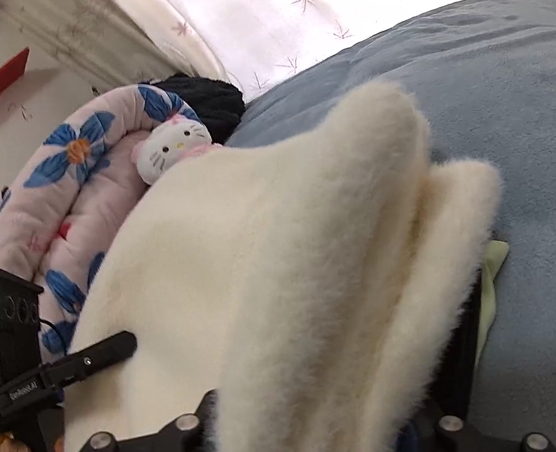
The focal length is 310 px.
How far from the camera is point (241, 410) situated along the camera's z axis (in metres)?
0.064

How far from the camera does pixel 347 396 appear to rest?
0.068 m

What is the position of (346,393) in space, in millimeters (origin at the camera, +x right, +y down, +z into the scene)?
(17, 43, 69)

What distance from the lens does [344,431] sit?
6.5cm

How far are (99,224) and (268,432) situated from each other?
58.7 cm

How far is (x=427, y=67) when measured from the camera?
329mm

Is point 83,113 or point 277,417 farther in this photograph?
point 83,113

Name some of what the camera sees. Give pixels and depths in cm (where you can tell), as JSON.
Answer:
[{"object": "garment", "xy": [298, 250]}, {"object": "rolled floral quilt", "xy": [84, 179], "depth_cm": 55.2}]

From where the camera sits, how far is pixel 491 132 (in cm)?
19.3

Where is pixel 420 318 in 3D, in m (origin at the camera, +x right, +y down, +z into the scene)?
(0.035, 0.022, 0.068)

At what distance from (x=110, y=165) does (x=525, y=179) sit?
0.698m

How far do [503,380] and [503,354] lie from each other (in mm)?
13

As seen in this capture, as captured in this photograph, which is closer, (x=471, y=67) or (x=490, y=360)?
(x=490, y=360)

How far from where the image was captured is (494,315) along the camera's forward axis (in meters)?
0.118

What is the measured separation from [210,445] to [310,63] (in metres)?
0.983

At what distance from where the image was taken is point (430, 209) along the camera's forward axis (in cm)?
7.6

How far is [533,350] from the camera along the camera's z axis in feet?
0.311

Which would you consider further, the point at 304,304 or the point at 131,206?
the point at 131,206
